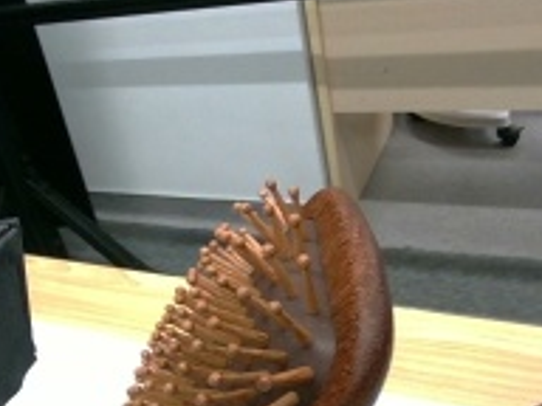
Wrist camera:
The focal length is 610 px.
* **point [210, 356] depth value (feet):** 0.5
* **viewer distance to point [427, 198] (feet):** 5.4
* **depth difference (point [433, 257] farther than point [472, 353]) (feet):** 3.4
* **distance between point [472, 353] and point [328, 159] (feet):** 3.7
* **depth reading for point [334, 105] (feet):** 4.8
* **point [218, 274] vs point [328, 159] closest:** point [218, 274]
